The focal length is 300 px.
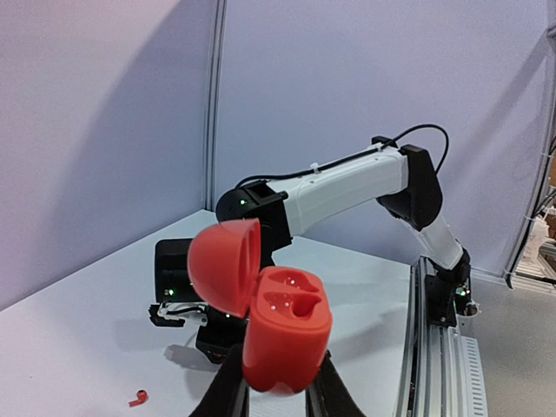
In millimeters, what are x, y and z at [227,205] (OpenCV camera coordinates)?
(-52, 2, 314)

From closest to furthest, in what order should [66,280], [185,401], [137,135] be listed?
[185,401]
[66,280]
[137,135]

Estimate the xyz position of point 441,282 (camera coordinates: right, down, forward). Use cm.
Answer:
(36.7, 17.5, 56.9)

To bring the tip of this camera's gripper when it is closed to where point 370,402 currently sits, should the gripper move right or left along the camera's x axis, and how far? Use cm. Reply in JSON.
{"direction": "right", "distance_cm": 14.1}

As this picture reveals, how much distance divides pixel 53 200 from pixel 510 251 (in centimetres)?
117.4

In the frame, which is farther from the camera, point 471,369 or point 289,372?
point 471,369

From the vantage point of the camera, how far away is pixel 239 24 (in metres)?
0.833

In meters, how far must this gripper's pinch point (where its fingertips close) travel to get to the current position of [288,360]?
0.032

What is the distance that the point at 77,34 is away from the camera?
445 millimetres

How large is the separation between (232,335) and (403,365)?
30.4 cm

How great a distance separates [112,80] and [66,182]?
252 millimetres

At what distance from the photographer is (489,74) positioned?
58.2 centimetres

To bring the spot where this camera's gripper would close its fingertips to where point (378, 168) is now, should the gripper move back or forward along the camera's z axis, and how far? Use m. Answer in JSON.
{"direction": "forward", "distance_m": 0.249}

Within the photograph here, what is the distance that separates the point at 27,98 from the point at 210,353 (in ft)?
1.810

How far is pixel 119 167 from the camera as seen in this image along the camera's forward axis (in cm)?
66.1

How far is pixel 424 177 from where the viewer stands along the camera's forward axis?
1.196ft

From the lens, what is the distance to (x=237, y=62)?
0.874 m

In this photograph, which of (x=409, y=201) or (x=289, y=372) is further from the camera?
(x=409, y=201)

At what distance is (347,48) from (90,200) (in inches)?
30.20

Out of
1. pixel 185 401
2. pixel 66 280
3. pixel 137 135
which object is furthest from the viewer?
pixel 137 135

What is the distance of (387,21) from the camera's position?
65.7cm

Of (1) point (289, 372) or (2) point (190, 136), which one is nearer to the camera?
(1) point (289, 372)

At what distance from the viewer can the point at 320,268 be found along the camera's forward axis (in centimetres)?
72.1

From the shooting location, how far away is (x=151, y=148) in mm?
751

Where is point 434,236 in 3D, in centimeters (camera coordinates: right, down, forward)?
(26.3, 5.5, 44.1)

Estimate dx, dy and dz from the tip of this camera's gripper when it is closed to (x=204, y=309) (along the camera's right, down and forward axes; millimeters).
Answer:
(-94, 87, 274)

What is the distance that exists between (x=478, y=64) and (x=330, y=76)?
416 millimetres
